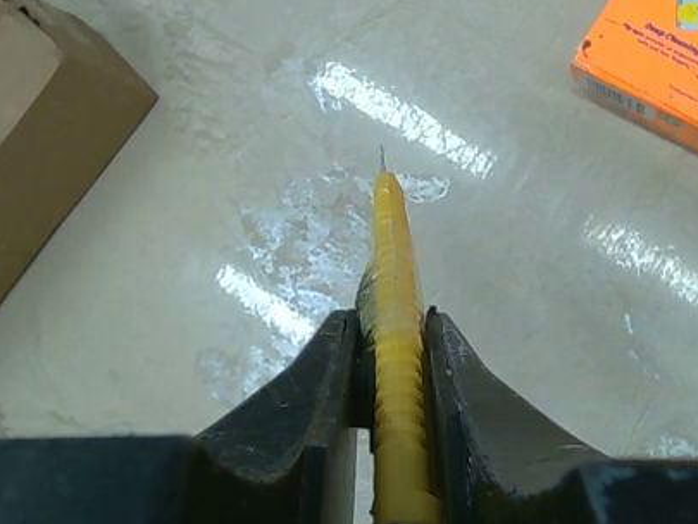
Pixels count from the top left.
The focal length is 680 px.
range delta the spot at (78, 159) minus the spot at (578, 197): 8.1 cm
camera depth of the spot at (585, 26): 31.0 cm
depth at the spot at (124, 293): 40.3 cm
